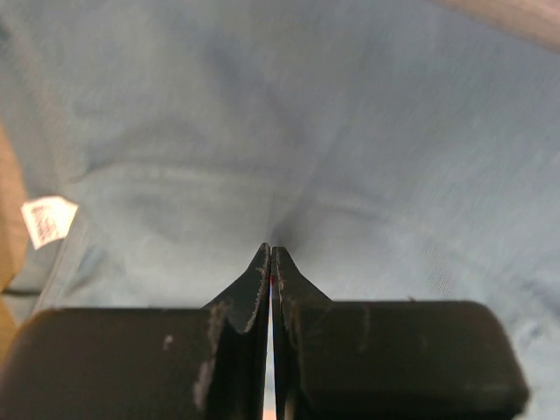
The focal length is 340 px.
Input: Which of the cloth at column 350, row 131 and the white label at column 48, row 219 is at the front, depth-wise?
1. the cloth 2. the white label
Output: 1.
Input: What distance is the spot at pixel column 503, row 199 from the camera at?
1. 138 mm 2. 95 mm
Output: 1.
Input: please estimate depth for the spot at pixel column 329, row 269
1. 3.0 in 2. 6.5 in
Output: 2.
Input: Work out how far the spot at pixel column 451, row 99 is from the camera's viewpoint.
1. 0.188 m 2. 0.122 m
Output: 2.
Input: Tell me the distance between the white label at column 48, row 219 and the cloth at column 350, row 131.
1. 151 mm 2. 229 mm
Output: 1.
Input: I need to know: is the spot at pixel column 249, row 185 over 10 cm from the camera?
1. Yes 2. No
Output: 1.
